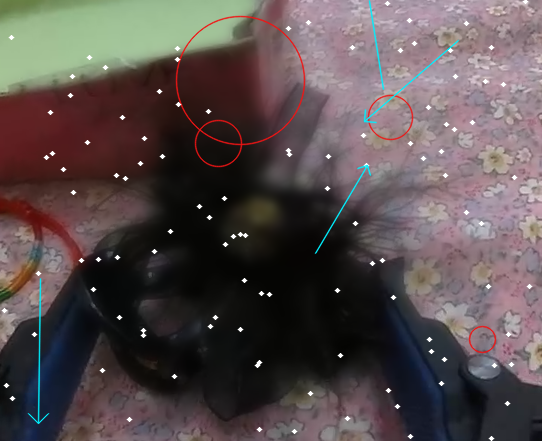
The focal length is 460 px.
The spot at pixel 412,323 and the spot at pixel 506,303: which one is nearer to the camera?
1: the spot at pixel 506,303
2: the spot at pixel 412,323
2: the spot at pixel 412,323
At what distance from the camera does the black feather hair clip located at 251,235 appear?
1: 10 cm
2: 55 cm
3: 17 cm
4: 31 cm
1: 10 cm
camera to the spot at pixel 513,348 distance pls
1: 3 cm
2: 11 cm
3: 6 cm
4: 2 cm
2: 11 cm
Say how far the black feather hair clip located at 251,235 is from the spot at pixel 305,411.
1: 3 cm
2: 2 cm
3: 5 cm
3: 5 cm
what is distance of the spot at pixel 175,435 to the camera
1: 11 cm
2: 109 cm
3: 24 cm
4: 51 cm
1: 11 cm
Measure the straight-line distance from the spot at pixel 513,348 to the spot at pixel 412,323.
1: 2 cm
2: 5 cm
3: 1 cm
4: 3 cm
2: 5 cm
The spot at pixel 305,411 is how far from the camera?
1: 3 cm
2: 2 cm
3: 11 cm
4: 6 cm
3: 11 cm
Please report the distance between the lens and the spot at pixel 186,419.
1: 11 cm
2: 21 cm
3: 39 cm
1: 11 cm
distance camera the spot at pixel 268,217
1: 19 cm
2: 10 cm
2: 10 cm
